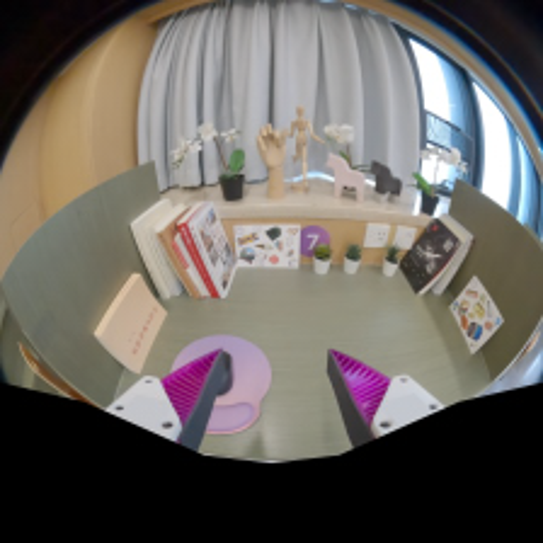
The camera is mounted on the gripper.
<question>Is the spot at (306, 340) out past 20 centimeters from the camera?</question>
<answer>Yep.</answer>
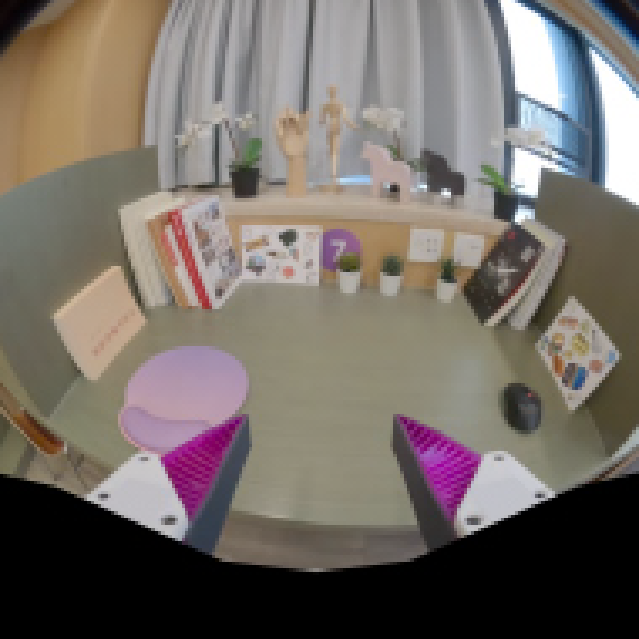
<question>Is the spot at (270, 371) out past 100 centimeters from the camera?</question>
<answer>Nope.</answer>
